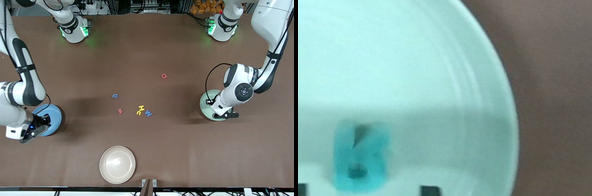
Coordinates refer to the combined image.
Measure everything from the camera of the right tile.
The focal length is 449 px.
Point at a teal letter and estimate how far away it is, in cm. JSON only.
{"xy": [361, 157], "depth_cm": 20.6}
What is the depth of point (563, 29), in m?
0.20
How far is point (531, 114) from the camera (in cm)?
21.1
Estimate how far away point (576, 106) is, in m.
0.21
